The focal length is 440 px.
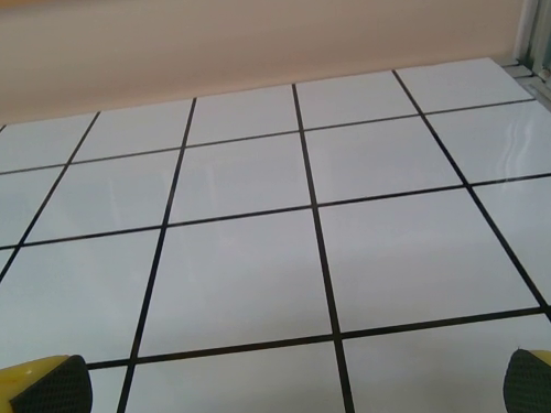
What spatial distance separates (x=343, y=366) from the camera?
7.65 inches

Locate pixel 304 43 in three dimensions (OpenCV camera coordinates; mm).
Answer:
(30, -166, 444)

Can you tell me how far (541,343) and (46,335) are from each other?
24.5 centimetres

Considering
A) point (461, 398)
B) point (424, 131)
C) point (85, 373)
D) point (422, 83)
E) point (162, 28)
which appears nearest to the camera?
point (85, 373)

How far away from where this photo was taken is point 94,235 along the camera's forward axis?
0.29 meters

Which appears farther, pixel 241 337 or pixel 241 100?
pixel 241 100

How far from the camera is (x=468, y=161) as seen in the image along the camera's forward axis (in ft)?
0.99

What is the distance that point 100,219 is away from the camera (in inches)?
12.04

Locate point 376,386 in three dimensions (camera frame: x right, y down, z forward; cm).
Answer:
(4.4, 7.8, 18.5)

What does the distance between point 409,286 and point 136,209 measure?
193 mm

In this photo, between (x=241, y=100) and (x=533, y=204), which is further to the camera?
(x=241, y=100)

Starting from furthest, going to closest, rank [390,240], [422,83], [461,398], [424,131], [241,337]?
[422,83] → [424,131] → [390,240] → [241,337] → [461,398]

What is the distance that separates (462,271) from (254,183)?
0.15 meters

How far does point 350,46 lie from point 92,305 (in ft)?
1.15

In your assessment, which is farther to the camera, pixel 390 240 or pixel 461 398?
pixel 390 240

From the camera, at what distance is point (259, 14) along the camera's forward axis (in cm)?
42.9

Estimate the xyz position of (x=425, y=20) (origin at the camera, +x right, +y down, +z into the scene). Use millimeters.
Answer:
(152, -188, 438)

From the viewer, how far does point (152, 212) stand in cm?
30.5

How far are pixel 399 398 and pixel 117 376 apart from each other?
130mm

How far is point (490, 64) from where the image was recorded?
0.42 m

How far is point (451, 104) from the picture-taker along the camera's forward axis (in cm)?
36.7

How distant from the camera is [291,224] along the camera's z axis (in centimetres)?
27.5

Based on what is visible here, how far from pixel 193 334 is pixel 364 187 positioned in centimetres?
14.8
